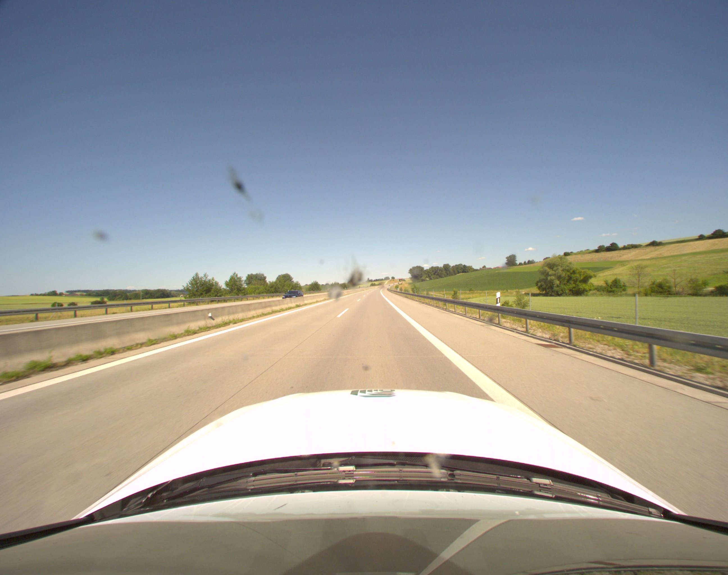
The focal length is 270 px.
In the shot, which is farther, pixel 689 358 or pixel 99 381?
pixel 689 358

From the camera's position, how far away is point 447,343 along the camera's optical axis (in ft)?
24.2

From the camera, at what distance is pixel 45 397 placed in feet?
12.9

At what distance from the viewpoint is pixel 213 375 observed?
16.0 feet

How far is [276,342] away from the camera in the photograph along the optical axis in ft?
25.6

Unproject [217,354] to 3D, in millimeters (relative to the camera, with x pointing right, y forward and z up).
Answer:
(-3560, 6385, -1594)

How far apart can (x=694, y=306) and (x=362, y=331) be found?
86.4 meters

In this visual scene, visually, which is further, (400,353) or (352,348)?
(352,348)

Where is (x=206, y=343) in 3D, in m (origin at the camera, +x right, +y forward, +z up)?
(-4.63, 7.76, -1.63)

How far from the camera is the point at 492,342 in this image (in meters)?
7.40

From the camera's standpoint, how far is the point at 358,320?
42.4 ft

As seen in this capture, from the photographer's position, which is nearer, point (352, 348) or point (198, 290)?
point (352, 348)

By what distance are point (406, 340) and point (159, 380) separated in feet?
18.4

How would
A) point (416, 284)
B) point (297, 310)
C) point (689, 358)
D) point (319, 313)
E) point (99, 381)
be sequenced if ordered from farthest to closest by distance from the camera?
point (416, 284) → point (297, 310) → point (319, 313) → point (689, 358) → point (99, 381)

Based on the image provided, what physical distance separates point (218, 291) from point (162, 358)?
39581mm

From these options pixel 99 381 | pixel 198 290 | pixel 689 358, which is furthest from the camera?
pixel 198 290

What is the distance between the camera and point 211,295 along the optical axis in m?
39.2

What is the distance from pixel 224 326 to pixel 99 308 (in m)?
15.0

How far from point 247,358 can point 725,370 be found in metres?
8.92

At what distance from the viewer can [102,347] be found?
6602 mm

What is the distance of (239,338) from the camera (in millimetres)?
8504

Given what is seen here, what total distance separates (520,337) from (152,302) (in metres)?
28.2

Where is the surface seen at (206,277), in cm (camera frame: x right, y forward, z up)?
(-2379, 3992, 118)
